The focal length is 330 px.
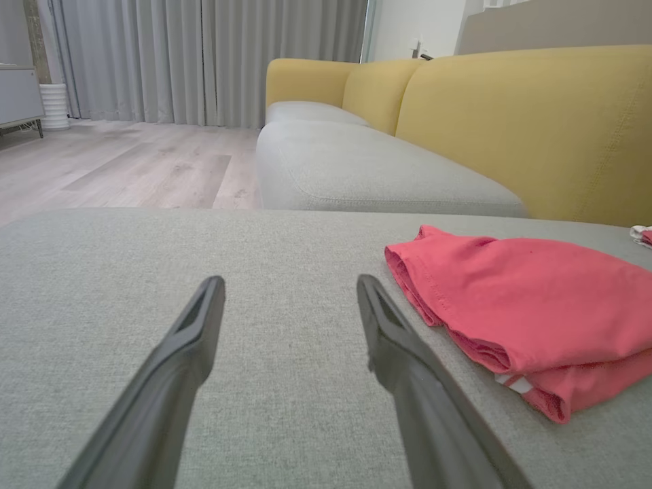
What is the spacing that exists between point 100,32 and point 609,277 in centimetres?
409.7

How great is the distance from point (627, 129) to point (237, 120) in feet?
11.173

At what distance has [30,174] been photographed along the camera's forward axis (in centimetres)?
156.4

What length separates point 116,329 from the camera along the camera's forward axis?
21.3cm

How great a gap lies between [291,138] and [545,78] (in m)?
0.693

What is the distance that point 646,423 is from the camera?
210mm

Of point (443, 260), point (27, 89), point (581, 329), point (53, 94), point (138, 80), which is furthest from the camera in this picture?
point (138, 80)

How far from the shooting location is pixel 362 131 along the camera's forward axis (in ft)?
4.286

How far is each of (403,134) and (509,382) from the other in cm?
154.3

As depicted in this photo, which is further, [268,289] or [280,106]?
[280,106]

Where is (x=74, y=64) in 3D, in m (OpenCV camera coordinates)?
(-2.453, -1.774, 2.982)

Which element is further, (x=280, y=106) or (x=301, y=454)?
(x=280, y=106)

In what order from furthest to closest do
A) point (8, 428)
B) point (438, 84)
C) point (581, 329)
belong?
point (438, 84)
point (581, 329)
point (8, 428)

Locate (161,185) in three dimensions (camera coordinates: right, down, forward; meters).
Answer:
(-0.829, -0.300, 1.606)

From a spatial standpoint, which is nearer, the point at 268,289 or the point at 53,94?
the point at 268,289

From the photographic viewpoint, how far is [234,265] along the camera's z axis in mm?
298

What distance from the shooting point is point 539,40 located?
1280mm

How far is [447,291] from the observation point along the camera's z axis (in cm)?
26.4

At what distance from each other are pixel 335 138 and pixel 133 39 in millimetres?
3137

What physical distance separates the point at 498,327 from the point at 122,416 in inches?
9.31

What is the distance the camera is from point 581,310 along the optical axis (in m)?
0.251

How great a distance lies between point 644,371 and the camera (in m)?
0.229

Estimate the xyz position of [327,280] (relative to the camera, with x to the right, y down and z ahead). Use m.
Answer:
(0.001, 0.031, 0.294)
